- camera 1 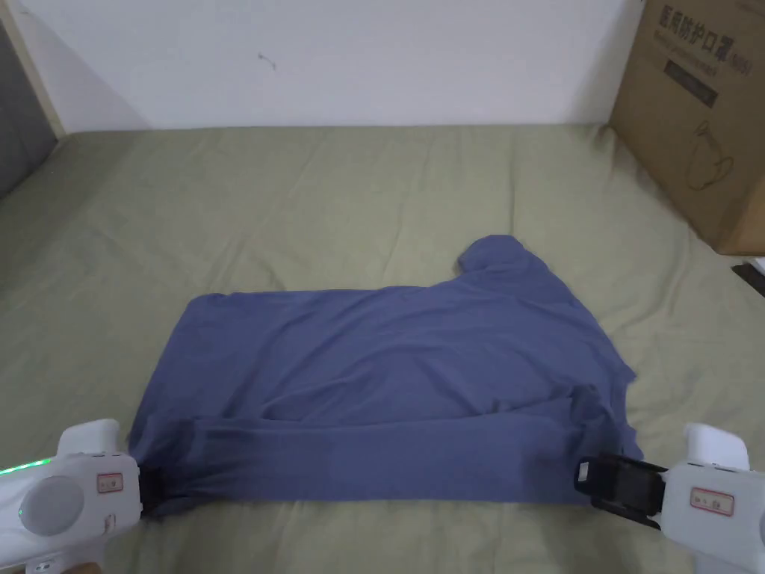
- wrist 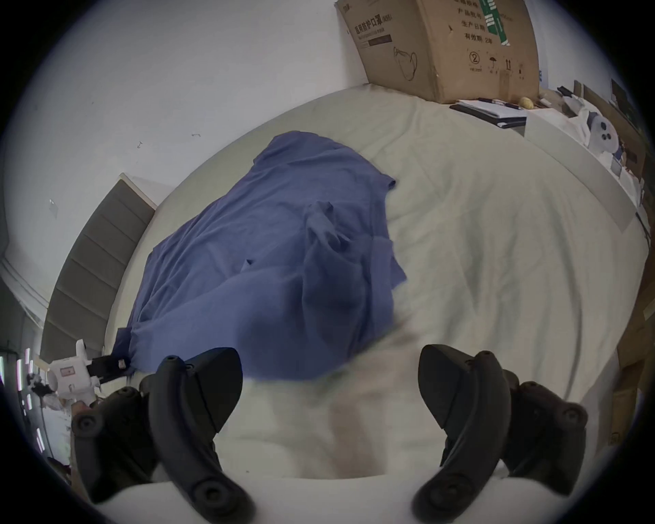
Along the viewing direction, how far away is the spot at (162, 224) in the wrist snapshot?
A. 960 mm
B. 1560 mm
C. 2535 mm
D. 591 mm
D
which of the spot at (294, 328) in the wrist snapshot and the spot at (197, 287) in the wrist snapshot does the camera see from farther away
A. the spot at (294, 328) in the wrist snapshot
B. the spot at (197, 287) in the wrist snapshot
B
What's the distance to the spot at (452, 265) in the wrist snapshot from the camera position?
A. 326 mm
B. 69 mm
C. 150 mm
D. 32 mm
C
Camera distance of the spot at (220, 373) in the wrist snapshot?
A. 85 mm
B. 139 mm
A
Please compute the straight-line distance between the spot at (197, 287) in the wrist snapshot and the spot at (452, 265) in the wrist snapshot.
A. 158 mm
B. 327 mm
B
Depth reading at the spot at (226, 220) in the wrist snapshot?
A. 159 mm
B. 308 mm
B
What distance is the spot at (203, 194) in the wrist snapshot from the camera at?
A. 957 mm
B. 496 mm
B
